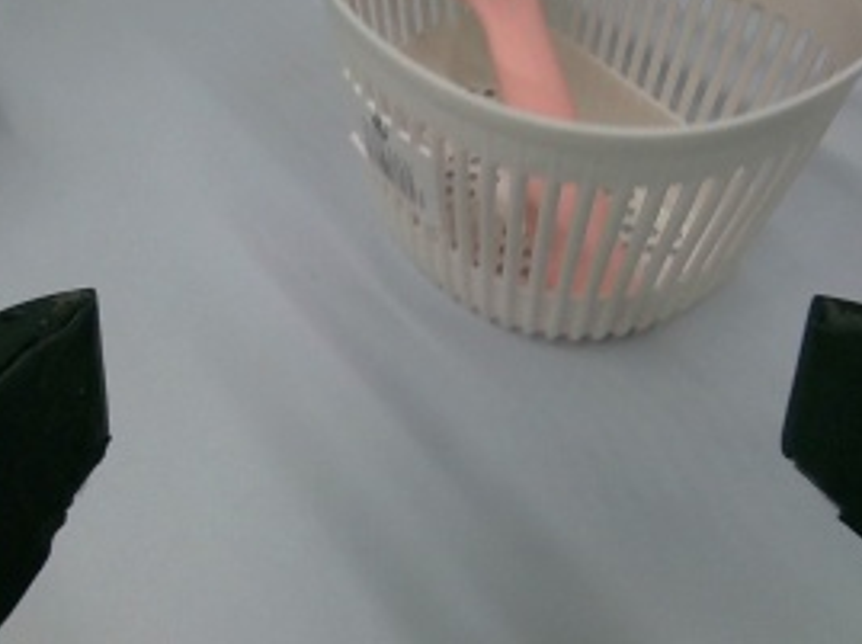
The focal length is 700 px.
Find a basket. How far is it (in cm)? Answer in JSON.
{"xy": [716, 24], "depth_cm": 23.3}
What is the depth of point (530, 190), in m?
0.183
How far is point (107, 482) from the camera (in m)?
0.218
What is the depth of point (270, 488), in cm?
21.2
